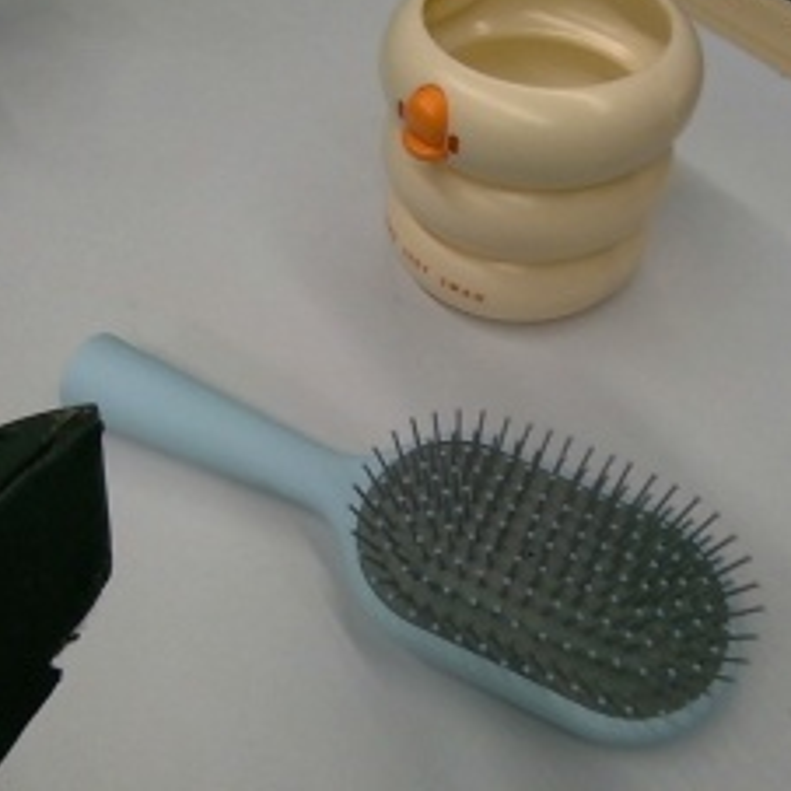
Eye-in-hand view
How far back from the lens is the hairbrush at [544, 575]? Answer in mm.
209mm
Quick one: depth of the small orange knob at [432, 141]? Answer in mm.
229mm
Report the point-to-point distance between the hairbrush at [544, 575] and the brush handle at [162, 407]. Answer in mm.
133mm
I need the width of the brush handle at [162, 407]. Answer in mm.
24mm
